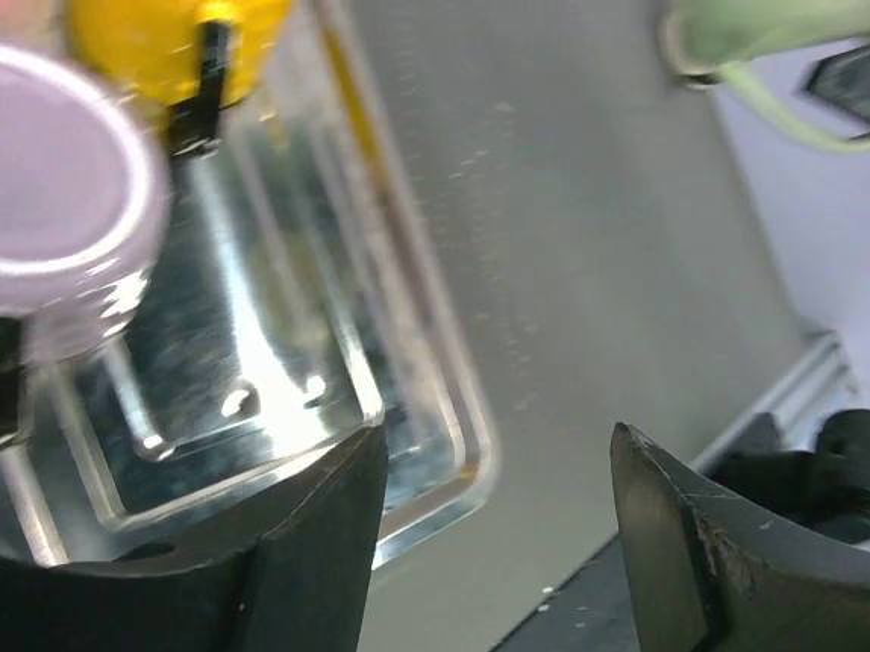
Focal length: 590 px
Prompt: Give the depth of the stepped stainless-steel tray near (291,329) relative to the camera. A rough figure will do.
Response: 30 cm

Prompt: Left or right: which way must the jaws travel to line up with the stepped stainless-steel tray?
Response: Left

Prompt: From the fingertips, how far forward (along the gripper axis) is the lilac ceramic mug? A rough figure will do.
Response: 7 cm

Prompt: Check: the lilac ceramic mug lies to the left of the end effector?
Response: Yes

